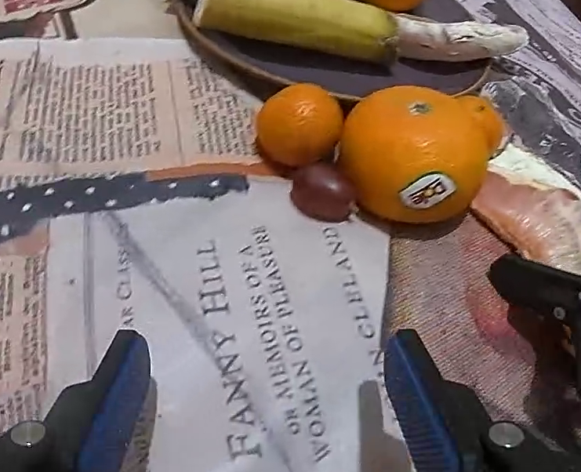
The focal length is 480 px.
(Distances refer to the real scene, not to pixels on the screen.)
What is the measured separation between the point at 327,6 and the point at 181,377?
0.633 ft

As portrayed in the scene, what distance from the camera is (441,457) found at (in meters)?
0.077

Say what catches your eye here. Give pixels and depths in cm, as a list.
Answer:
- big orange [414, 155]: 17.0 cm
- dark plate [346, 69]: 25.4 cm
- dark grape [320, 192]: 18.6 cm
- small mandarin [298, 125]: 19.1 cm

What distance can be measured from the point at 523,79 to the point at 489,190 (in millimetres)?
125

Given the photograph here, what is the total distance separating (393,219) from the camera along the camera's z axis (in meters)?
0.196

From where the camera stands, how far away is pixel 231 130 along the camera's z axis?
0.697 ft

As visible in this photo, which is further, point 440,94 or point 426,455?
point 440,94

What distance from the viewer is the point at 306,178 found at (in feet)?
0.618

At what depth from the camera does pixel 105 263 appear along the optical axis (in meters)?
0.158

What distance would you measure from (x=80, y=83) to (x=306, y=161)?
117 millimetres

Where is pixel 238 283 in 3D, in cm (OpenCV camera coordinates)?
(-1.8, 1.6, 16.5)

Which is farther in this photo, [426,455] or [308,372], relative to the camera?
[308,372]

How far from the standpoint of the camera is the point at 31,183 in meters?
0.170

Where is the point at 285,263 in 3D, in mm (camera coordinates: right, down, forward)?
(-2, 10, 173)

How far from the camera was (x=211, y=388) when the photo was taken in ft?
0.456

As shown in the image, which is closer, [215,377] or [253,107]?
[215,377]

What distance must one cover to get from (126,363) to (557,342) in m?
0.157

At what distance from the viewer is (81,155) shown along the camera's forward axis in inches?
7.31
